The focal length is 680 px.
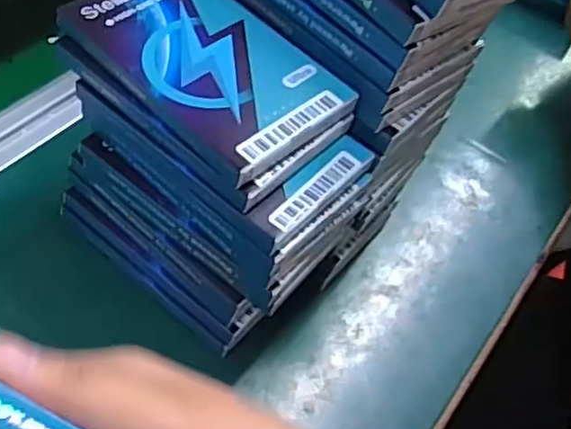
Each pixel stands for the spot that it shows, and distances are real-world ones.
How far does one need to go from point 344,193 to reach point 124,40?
0.427ft

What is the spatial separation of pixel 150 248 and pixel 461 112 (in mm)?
343

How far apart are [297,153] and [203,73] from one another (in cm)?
5.7

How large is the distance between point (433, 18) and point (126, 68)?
0.449 feet

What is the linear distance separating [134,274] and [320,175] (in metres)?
0.136

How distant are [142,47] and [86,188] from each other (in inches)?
4.32

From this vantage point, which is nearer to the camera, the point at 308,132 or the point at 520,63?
the point at 308,132

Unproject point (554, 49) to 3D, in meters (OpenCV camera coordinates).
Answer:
(0.231, -0.146, 0.634)

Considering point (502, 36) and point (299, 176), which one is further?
point (502, 36)

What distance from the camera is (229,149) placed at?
0.290 meters

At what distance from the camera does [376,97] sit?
32.5 centimetres

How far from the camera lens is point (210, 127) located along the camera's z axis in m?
0.296

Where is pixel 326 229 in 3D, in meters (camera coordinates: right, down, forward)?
(0.019, 0.007, 0.340)

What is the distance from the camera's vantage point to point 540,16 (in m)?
0.655

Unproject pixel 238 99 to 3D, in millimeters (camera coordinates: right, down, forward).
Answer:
(-21, -52, 304)

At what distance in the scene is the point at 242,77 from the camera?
31.3cm

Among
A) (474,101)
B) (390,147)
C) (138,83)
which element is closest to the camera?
(138,83)

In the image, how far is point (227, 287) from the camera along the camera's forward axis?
0.349m

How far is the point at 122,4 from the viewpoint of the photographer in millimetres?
327

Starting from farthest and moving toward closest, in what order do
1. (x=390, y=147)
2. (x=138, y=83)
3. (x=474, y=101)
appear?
(x=474, y=101), (x=390, y=147), (x=138, y=83)

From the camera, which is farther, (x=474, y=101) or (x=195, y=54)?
(x=474, y=101)

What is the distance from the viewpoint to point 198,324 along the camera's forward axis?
0.378m

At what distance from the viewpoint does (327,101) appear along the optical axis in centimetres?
31.5
